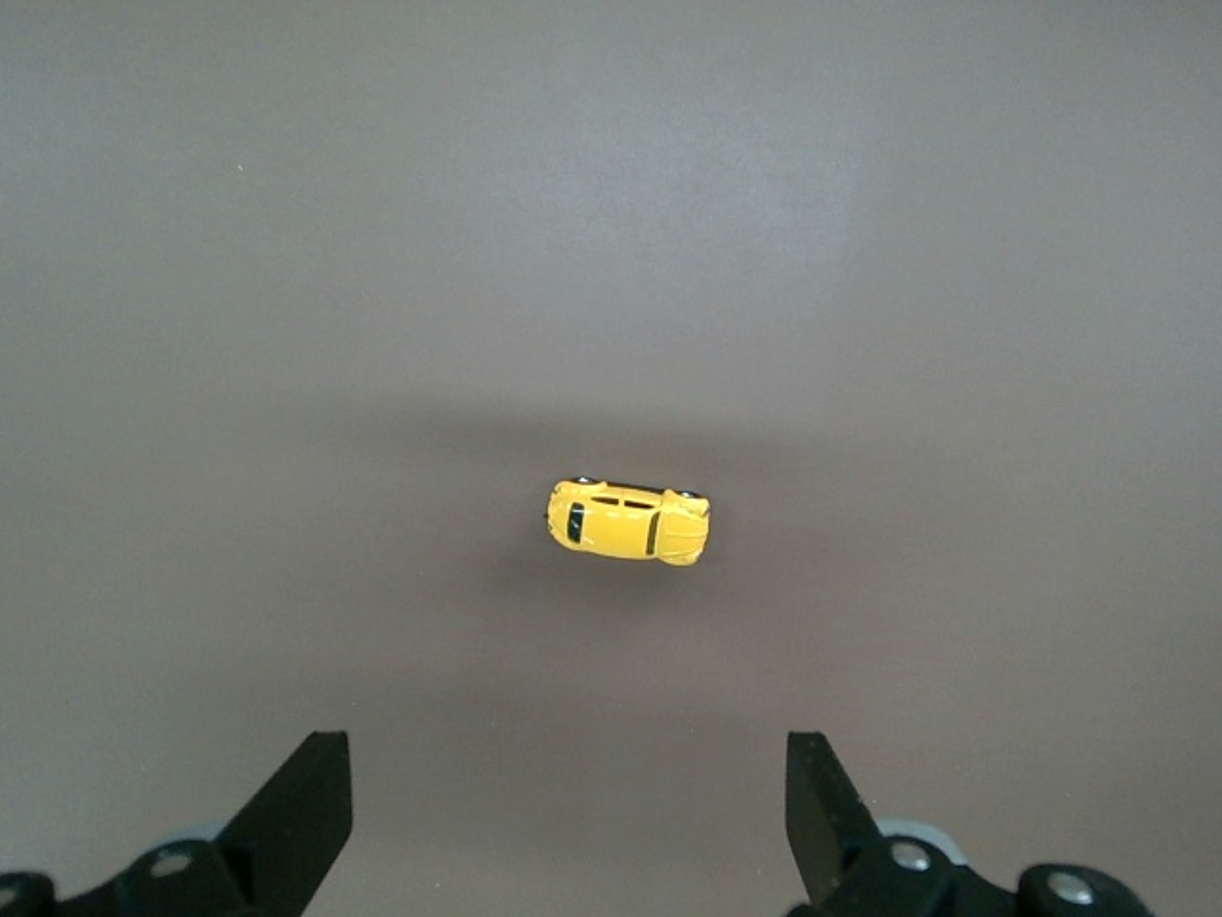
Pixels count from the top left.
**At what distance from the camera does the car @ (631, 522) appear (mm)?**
Close to 465 millimeters.

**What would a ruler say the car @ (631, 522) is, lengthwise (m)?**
0.107 meters or so.

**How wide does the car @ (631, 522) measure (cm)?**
Something like 4.8 centimeters.

